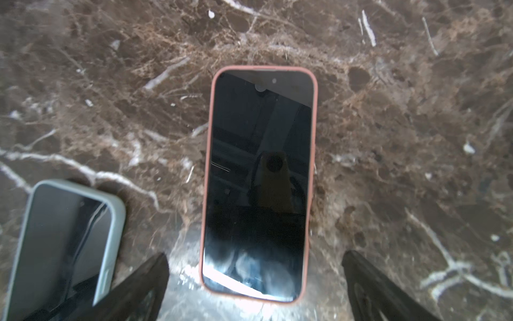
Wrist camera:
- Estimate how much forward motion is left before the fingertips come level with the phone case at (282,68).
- ~0.086 m
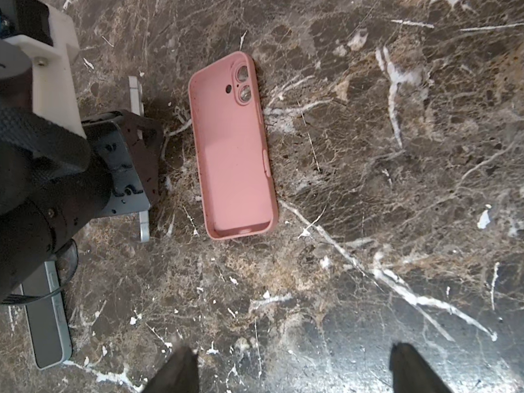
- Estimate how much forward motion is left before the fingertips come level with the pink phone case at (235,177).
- ~0.199 m
